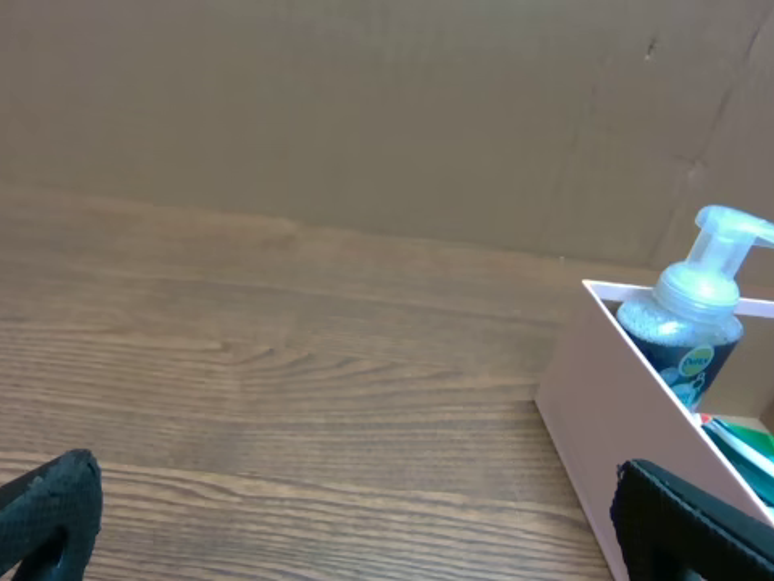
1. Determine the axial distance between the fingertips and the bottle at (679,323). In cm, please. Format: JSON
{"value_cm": 19.0}
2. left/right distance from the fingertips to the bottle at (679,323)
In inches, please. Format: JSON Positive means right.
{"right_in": 7.2}
